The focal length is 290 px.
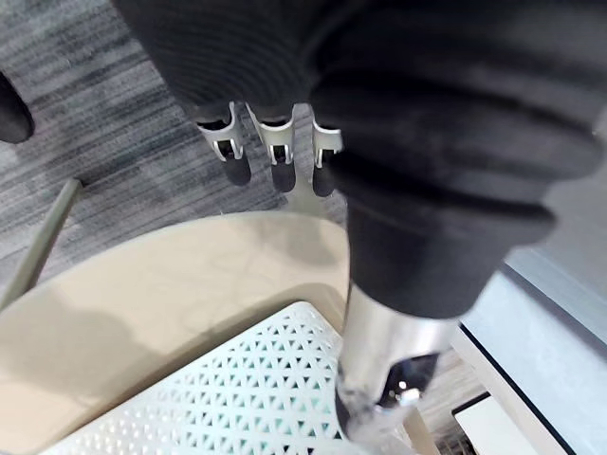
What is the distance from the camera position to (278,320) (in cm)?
22.9

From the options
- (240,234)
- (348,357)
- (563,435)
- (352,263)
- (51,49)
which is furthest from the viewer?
(51,49)

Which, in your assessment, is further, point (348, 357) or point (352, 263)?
point (348, 357)

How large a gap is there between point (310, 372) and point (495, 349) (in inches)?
13.12

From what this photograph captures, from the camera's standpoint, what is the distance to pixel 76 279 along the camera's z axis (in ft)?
0.567

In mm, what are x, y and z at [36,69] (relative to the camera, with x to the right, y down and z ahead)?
(-401, -242, 408)

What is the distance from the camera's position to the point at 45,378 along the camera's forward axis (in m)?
0.199

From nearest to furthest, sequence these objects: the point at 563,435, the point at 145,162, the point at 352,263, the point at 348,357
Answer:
the point at 352,263
the point at 348,357
the point at 563,435
the point at 145,162

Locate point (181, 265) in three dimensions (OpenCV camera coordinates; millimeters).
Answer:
(-87, 20, 191)

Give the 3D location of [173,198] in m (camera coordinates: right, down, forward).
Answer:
(-0.278, -0.075, 0.572)

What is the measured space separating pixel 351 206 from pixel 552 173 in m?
0.043

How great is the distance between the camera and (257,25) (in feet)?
0.186

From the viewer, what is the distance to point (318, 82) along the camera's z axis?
0.062 meters

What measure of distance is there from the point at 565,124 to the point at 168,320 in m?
0.235

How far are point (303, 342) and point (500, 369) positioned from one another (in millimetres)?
327

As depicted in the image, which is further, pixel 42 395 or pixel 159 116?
pixel 159 116

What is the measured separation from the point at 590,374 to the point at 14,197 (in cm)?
89.4

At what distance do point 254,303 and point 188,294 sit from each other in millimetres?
50

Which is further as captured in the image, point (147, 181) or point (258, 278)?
point (147, 181)

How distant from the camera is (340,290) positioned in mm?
245

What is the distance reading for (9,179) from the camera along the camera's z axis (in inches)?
18.43

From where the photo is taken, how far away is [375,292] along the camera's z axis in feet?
0.202

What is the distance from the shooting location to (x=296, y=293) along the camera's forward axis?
0.234m
